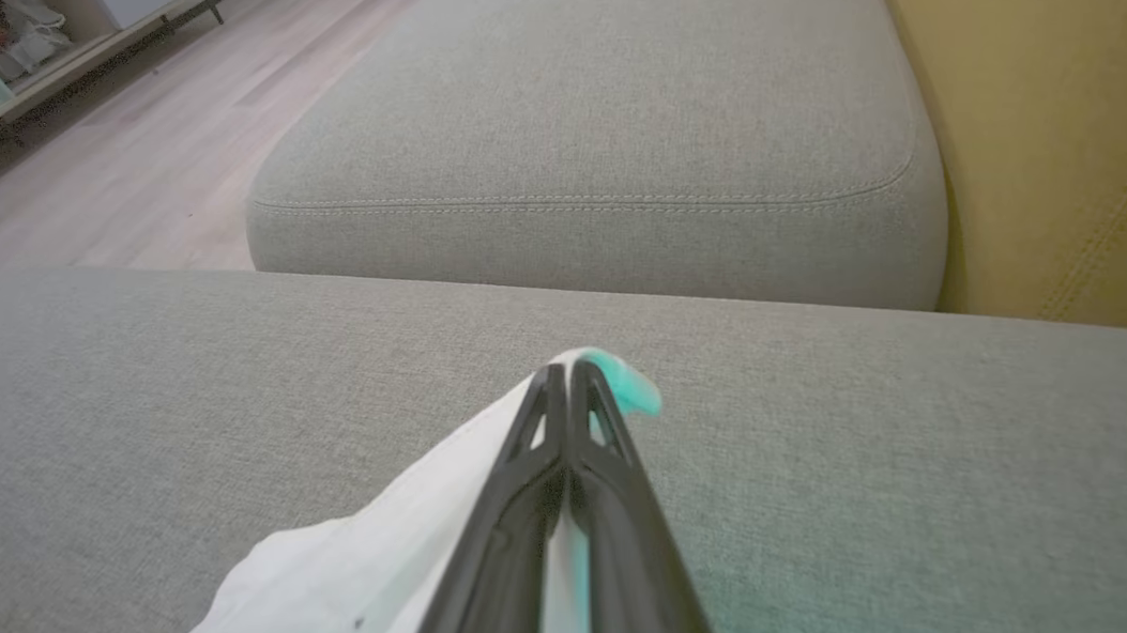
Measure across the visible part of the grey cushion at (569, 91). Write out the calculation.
Actual span ≈ 49.4 cm
Opposite edges: (341, 79), (924, 112)
Apparent span = sqrt((924 - 341)^2 + (112 - 79)^2) = 584 px
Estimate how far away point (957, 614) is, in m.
0.128
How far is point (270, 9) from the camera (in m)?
2.310
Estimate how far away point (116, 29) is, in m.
1.905
